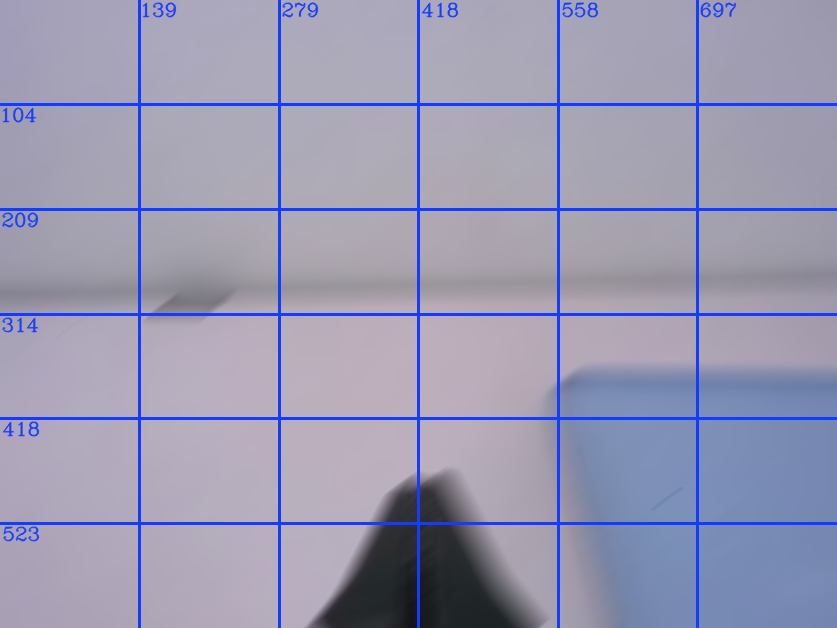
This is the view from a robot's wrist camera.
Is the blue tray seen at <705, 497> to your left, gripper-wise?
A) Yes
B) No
B

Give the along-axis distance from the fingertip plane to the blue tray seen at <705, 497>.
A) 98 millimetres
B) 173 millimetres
B

